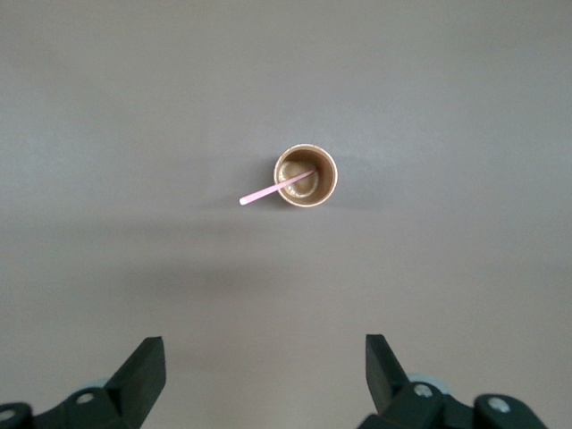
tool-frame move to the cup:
49 mm to the right / 53 mm up / 387 mm forward.
